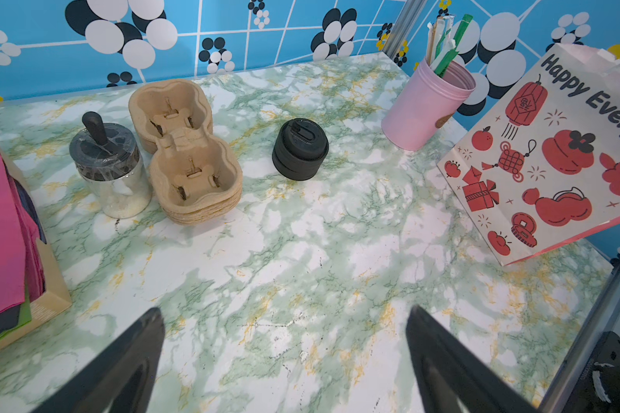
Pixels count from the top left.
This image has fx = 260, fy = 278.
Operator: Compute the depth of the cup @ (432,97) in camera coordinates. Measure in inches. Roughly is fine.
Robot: About 19 in
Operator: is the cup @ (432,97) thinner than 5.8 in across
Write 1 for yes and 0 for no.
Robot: 1
